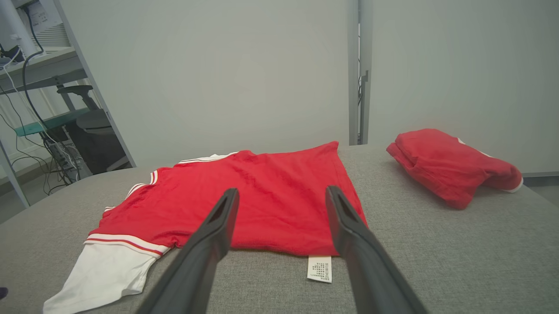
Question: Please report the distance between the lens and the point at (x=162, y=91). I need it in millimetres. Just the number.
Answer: 816

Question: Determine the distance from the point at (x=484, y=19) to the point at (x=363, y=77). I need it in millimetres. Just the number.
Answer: 364

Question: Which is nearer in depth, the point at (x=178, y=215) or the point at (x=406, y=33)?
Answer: point at (x=178, y=215)

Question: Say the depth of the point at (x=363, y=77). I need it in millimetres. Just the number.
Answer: 723

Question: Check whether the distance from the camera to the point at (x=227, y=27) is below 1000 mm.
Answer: yes

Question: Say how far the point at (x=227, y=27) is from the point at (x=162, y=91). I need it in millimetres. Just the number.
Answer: 345

